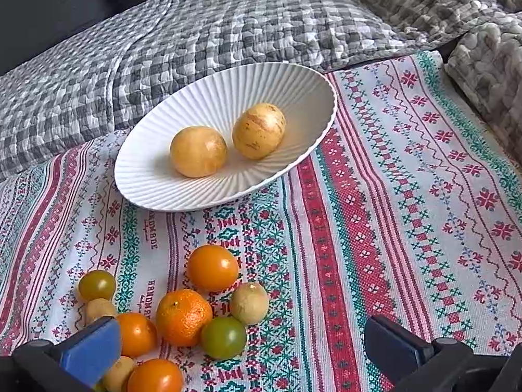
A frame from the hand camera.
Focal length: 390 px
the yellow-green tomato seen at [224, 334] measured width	1.1 in
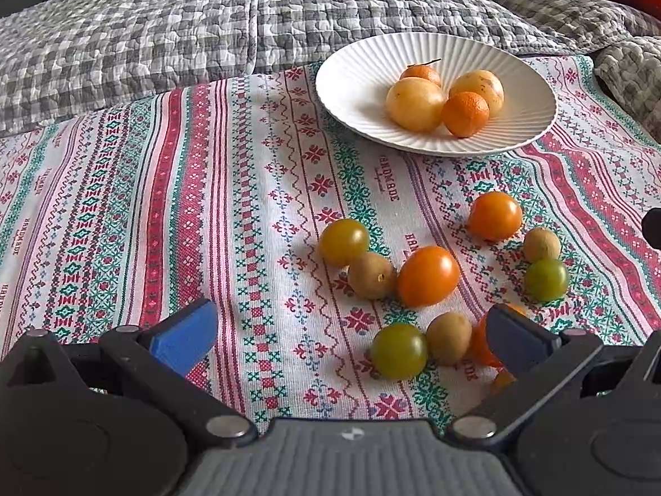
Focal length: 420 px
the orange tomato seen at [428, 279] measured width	1.5 in
